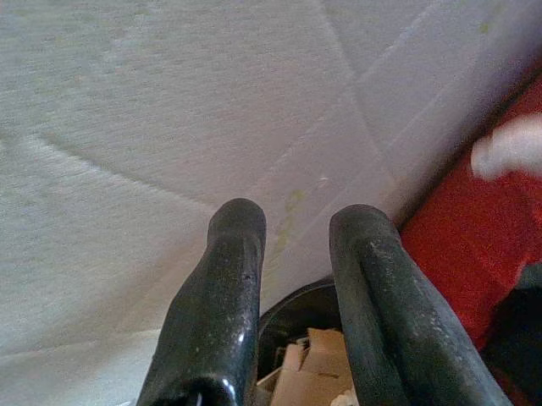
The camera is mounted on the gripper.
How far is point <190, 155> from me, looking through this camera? 15.2 cm or so.
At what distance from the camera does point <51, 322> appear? Looks like 18.5 cm.
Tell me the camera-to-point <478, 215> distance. The camera is 34.7 cm from point <478, 215>.
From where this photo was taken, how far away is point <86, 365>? About 24.1 cm from the camera.
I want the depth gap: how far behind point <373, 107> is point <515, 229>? Roughly 11.2 cm farther from the camera.
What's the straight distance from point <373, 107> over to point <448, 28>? Straight line: 6.4 cm.
